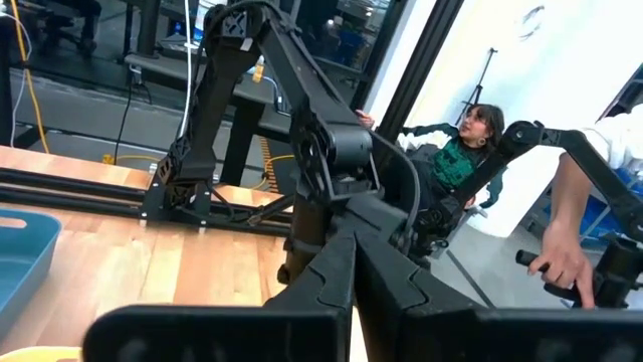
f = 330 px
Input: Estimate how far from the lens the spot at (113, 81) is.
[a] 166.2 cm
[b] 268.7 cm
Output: [b]
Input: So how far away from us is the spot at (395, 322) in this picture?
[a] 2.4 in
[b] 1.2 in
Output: [a]
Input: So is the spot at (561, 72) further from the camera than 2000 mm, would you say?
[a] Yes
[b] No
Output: [a]
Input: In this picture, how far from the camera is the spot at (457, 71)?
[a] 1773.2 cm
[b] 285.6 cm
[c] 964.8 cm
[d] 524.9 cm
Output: [b]
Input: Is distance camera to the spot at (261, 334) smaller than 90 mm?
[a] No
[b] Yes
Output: [b]
